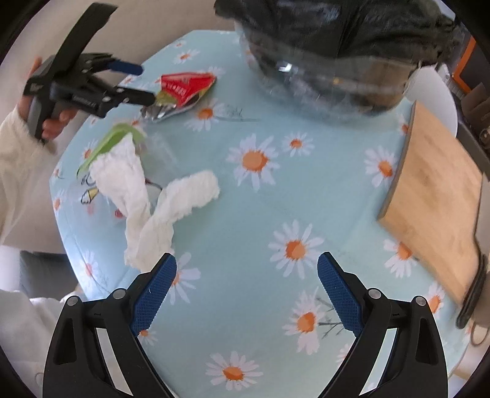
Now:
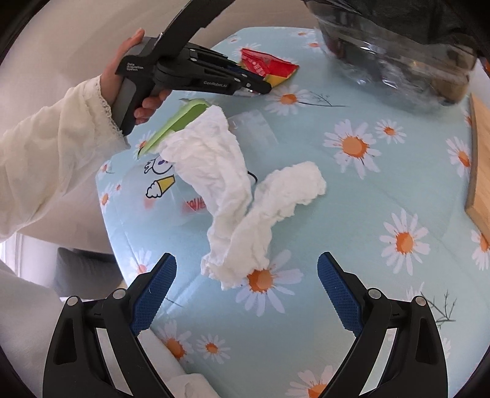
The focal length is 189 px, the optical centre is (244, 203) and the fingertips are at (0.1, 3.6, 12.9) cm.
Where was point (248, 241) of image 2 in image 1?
[153, 237]
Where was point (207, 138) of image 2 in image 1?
[119, 160]
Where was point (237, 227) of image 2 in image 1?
[143, 228]
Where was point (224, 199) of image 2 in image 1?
[130, 207]
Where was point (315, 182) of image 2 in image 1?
[210, 189]
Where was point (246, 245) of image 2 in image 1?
[153, 240]
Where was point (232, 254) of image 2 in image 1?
[142, 248]
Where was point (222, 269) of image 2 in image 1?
[138, 260]
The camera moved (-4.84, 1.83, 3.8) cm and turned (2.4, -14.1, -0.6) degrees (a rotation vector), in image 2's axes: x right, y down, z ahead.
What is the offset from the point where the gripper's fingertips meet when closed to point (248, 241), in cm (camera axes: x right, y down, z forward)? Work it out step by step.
Match in image 1: (153, 237)
Lens distortion: too large to triangulate
Estimated depth ≈ 13.3 cm
Right of the camera = (x - centre x) * depth / focal length = (248 - 244) * 13.3 / 189 = 0.3 cm
Down from the camera = (y - centre y) * depth / focal length = (241 - 203) * 13.3 / 189 = 2.7 cm
Offset = (right, down, depth) - fingertips = (0.3, 2.7, 13.3) - (0.1, 3.6, 12.9) = (0.2, -0.9, 0.4) cm
Would closing now pinch that exact spot? maybe
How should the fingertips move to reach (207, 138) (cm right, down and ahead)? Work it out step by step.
Match in image 1: (119, 160)
Lens distortion: too large to triangulate
Estimated depth ≈ 12.7 cm
Right of the camera ≈ -2.6 cm
Down from the camera ≈ -4.7 cm
Offset = (right, down, depth) - fingertips = (-2.6, -4.7, 12.7) - (0.1, 3.6, 12.9) = (-2.7, -8.3, -0.2) cm
Would closing now pinch that exact spot? no
